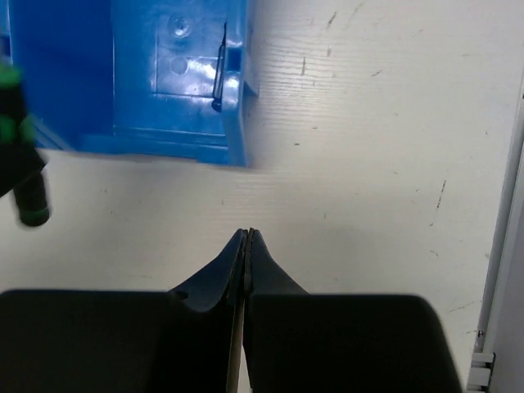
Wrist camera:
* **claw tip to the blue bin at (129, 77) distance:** 22 cm
